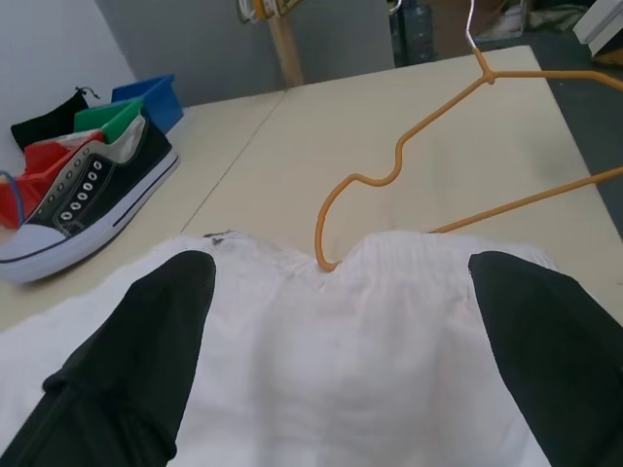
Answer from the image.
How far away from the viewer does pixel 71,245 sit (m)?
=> 0.398 meters
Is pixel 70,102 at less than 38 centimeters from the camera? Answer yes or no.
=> no
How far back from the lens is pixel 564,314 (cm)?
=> 6.9 centimeters
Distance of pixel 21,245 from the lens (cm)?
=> 39.2 centimeters
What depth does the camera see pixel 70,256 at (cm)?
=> 39.9 centimeters
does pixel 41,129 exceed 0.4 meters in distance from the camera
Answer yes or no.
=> yes
